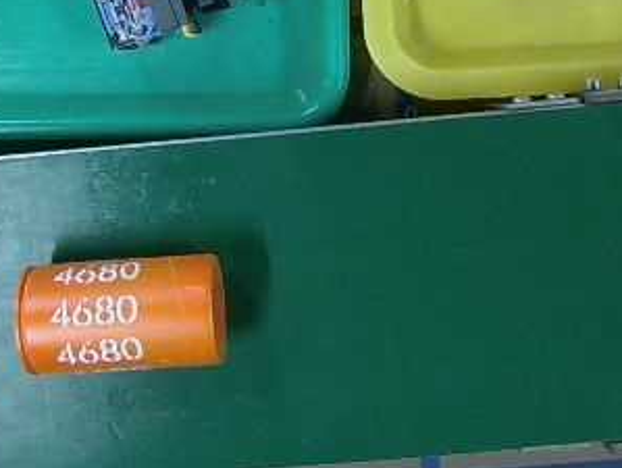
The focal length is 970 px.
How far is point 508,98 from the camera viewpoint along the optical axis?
1.512 ft

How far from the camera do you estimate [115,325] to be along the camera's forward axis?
39.9 centimetres

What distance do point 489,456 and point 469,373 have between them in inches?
3.84

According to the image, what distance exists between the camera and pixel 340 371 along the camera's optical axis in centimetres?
43.3

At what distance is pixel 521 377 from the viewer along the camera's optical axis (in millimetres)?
432

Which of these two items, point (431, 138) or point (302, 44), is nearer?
point (431, 138)

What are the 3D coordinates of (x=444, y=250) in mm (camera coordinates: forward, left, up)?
(424, -58, -7)

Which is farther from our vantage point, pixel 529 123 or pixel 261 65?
pixel 261 65

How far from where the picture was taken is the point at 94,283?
0.402m

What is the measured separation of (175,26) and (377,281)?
0.500 feet

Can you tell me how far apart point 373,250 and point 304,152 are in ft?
0.172

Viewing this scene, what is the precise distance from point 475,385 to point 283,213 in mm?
114

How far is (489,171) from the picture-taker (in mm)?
419

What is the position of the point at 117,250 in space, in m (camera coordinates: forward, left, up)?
(0.428, 0.085, -0.007)

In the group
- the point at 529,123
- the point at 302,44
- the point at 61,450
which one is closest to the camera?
the point at 529,123

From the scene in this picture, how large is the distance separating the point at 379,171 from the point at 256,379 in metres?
0.108

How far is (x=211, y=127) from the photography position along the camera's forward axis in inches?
18.34

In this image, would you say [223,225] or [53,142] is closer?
[223,225]

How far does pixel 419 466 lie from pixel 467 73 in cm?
20.6

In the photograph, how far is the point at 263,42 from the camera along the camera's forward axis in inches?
18.94

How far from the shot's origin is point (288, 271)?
428 millimetres

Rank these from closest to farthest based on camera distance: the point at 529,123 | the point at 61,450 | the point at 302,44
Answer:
the point at 529,123 → the point at 61,450 → the point at 302,44

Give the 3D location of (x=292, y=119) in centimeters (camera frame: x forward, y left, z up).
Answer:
(46.3, 0.9, 5.5)
